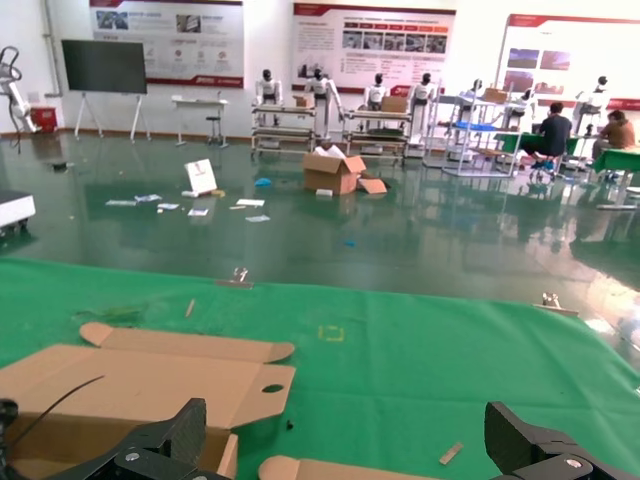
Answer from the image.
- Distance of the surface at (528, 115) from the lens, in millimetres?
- 6009 millimetres.
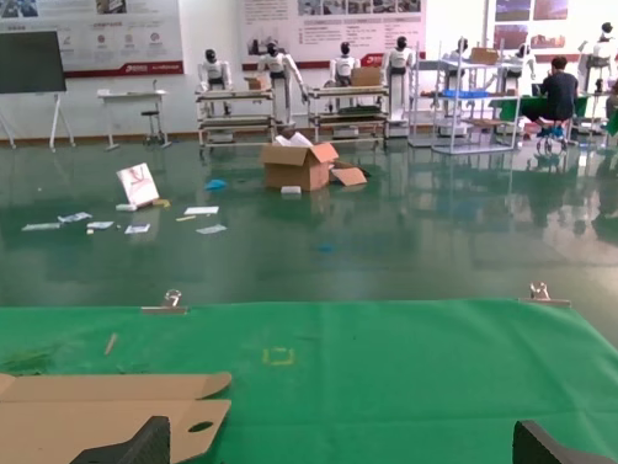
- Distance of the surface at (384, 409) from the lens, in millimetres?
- 527 millimetres.
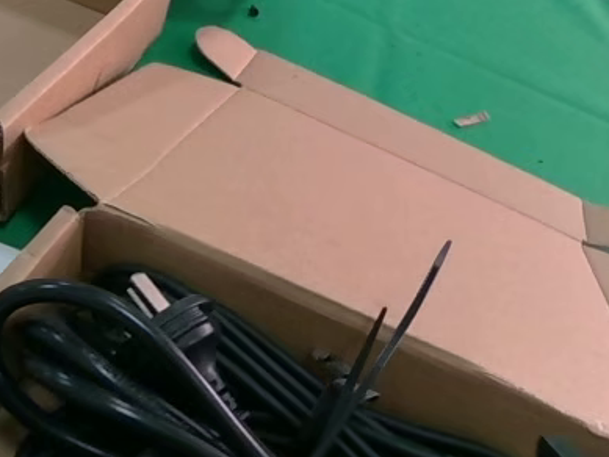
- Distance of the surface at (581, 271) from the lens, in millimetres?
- 331 millimetres.
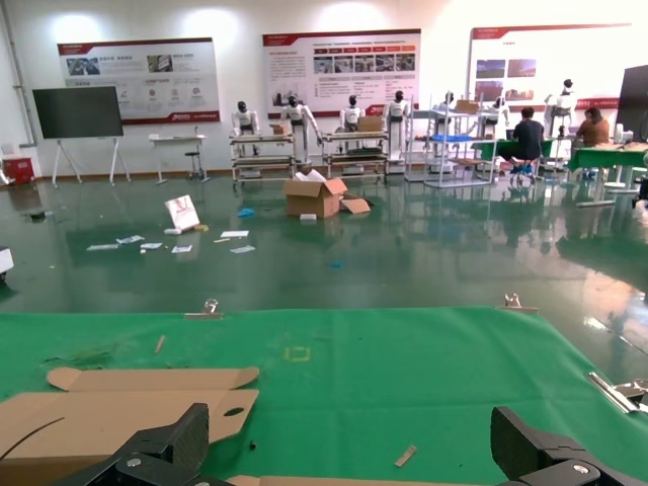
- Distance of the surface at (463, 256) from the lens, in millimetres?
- 3530 millimetres.
